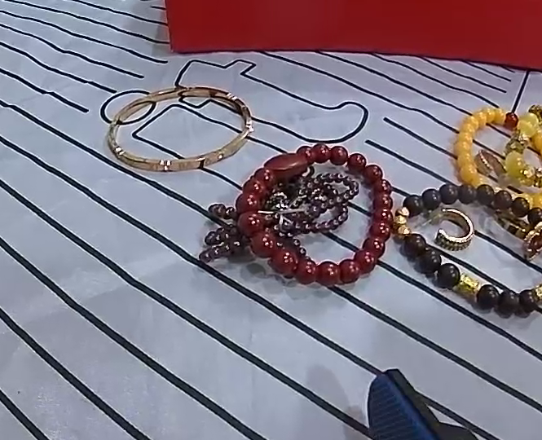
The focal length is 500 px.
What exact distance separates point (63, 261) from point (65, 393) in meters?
0.050

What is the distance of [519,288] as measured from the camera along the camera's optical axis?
0.165m

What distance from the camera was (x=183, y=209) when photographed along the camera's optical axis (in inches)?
7.09

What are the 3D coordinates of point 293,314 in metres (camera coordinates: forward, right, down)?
(0.153, 0.007, 0.029)

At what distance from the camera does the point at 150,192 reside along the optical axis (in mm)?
185

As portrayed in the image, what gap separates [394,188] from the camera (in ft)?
0.640

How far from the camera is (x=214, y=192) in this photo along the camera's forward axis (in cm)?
18.7

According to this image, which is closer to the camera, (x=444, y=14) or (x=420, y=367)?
(x=420, y=367)

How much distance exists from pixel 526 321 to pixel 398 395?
0.258ft

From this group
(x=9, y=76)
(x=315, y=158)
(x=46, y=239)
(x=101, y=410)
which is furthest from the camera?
(x=9, y=76)

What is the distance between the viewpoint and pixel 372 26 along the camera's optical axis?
254 mm

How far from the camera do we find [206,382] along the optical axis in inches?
5.30

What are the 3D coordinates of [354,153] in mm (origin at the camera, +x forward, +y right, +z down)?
(196, 33, -26)

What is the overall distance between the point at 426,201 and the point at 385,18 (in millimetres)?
120

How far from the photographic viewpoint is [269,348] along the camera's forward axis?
14.4cm

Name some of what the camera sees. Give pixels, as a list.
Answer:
- thin rose-gold bangle [182, 130]

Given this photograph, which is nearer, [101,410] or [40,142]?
[101,410]

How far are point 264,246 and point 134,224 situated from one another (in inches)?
2.05
